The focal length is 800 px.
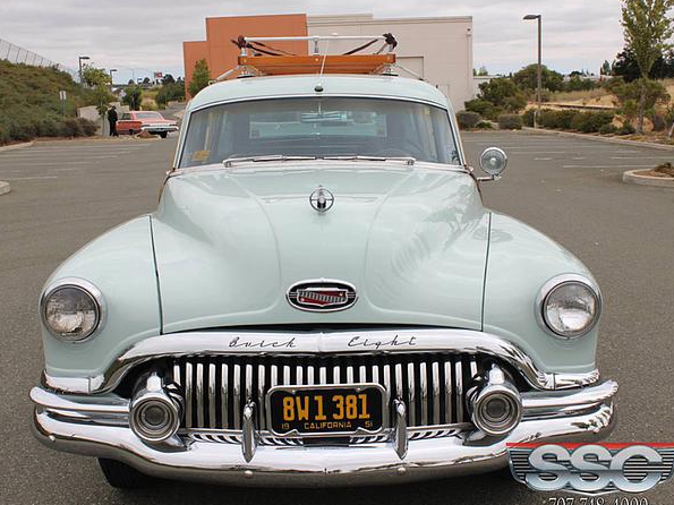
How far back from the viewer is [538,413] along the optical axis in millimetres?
2782

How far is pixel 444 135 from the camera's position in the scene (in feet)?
14.9

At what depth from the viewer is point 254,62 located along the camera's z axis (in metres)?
6.20

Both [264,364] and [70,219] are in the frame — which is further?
[70,219]

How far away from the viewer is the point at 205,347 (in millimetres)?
2680

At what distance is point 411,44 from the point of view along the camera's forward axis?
156 ft

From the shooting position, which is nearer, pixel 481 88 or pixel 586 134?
pixel 586 134

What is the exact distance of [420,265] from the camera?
9.72 feet

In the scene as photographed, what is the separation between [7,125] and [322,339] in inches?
1397

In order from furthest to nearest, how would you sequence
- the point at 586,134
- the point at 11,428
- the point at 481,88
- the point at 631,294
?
the point at 481,88
the point at 586,134
the point at 631,294
the point at 11,428

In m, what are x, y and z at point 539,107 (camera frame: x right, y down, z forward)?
(9.82, -7.05, 38.76)

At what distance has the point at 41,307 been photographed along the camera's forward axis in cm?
290

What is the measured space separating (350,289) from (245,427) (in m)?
0.59

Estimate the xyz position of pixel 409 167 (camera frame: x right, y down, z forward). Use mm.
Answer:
(380, -448, 4184)

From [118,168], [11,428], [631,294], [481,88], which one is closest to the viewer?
[11,428]

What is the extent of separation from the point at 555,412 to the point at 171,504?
5.29ft

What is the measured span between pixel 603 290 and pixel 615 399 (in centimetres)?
256

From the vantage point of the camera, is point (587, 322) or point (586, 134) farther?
point (586, 134)

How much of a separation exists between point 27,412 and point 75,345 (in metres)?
1.68

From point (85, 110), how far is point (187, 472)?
54125 millimetres

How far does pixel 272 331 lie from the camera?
2.76 m

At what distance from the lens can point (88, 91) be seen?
64.3 meters

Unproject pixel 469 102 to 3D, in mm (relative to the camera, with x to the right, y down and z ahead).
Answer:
(7790, -8822, 47007)
